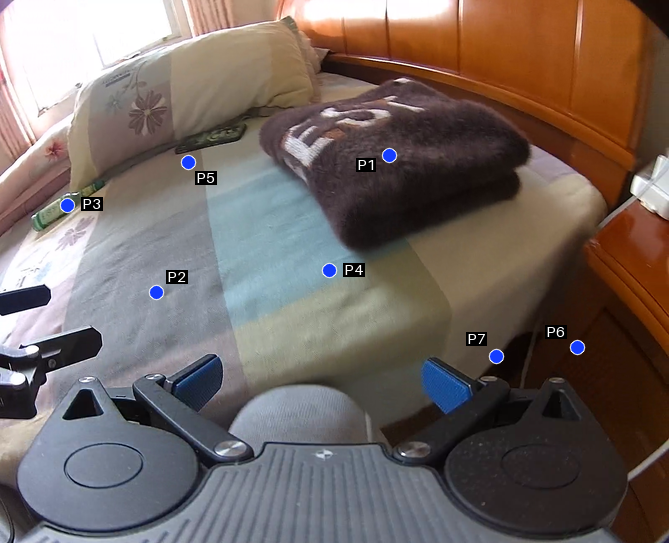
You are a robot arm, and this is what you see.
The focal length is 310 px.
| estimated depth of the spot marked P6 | 27.6 cm |
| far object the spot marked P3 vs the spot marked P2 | the spot marked P3 |
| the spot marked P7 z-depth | 28.3 cm |
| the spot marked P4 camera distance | 26.1 cm |
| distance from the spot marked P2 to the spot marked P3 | 55.0 cm |
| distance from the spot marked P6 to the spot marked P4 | 30.9 cm |
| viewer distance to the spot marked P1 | 24.3 cm |
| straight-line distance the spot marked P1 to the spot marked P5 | 43.4 cm |
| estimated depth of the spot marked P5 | 52.0 cm |
